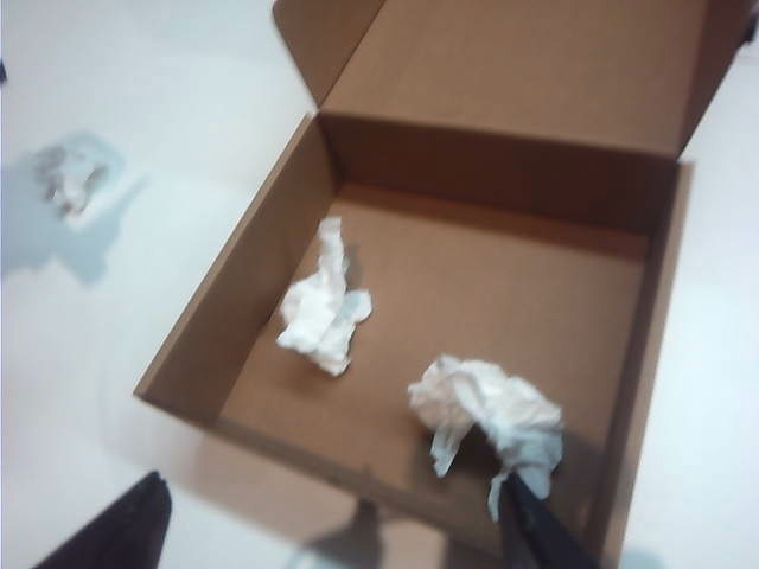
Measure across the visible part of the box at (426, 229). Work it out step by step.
Real size ≈ 20.3 cm
Opposite edges: (261, 189), (669, 288)
Size in pixels = √((669 - 261)² + (288 - 189)²) = 420 px
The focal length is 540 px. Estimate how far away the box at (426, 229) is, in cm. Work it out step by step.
Distance = focal length × real size / size in pixels = 540 × 20.3 / 420 = 26.1 cm
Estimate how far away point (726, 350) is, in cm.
25.4
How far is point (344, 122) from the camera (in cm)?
31.3
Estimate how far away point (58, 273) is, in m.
0.385
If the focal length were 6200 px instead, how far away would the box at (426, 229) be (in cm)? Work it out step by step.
Distance = focal length × real size / size in pixels = 6200 × 20.3 / 420 = 299.7 cm
